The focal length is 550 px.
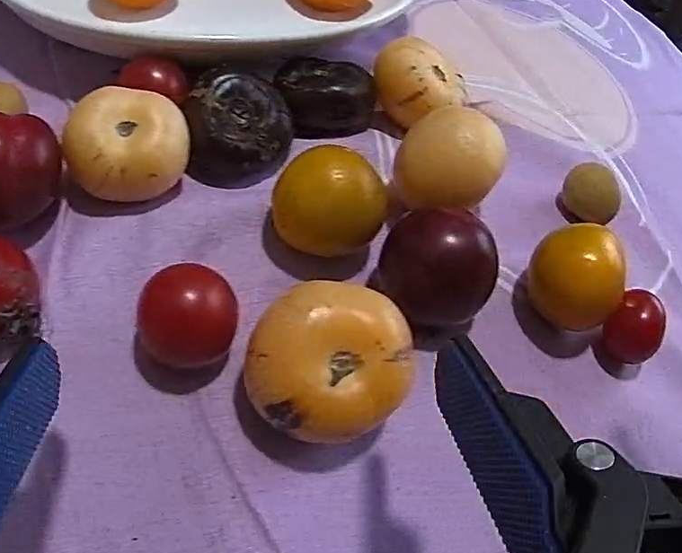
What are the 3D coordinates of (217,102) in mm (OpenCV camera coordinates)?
(-46, -65, 197)

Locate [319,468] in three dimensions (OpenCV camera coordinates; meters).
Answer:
(-0.005, 0.056, 0.155)

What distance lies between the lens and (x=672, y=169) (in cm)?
29.3

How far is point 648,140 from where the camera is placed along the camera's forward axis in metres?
0.303

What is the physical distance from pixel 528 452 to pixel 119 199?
0.154 meters

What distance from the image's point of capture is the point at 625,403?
0.628 ft

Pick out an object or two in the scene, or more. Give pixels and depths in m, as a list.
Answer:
- dark stem scar (342, 365): 0.140 m
- deep red round fruit (4, 169): 0.147 m
- yellow-orange round fruit (328, 198): 0.173 m
- small red tomato (186, 315): 0.144 m
- dark purple plum (438, 266): 0.169 m
- pale cream flattened fruit (126, 142): 0.172 m

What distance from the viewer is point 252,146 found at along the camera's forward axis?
0.199m

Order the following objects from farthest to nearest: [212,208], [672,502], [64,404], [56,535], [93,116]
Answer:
[212,208] > [93,116] > [64,404] > [56,535] > [672,502]

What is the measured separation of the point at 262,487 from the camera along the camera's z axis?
0.147 meters

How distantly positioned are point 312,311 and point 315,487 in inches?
2.08

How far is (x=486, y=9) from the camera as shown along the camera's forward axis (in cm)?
35.1

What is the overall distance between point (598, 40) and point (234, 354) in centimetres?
37.5

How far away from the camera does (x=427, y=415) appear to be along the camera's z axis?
0.173 meters

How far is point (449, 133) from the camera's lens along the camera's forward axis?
0.617ft

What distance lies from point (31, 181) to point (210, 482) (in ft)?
0.357

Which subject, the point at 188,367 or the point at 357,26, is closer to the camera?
the point at 188,367

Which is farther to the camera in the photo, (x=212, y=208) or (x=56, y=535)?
(x=212, y=208)
